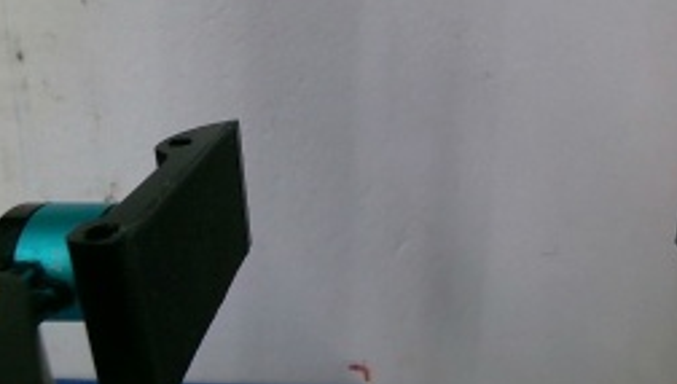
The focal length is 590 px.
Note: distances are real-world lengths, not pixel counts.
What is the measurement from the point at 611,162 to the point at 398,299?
110 mm

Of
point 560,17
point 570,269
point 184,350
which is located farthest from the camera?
point 570,269

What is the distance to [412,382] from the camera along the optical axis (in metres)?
0.272

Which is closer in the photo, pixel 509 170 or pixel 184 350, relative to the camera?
pixel 184 350

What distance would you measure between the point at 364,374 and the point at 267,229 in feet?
0.263

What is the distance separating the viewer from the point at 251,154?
0.859ft

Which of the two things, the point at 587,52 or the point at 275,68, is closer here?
the point at 587,52

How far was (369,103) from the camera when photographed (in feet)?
0.809

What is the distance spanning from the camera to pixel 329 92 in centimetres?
24.9

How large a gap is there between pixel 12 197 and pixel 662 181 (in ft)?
0.951

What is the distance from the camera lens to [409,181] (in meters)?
0.251

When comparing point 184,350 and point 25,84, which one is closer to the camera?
point 184,350

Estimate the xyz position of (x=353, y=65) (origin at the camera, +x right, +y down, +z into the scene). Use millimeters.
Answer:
(7, -53, 244)

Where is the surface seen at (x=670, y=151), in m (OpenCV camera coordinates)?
(0.138, -0.016, 0.227)

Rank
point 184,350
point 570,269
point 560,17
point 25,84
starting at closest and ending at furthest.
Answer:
point 184,350 → point 560,17 → point 570,269 → point 25,84

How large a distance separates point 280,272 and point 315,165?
0.171ft

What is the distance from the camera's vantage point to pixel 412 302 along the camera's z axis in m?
0.263

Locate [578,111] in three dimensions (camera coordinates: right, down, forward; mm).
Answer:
(100, -33, 231)

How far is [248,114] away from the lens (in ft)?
0.846

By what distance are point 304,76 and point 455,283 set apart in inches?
4.39

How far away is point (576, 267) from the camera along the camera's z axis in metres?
0.246

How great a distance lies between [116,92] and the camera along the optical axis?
0.876 ft

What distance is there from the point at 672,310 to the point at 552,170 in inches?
3.24
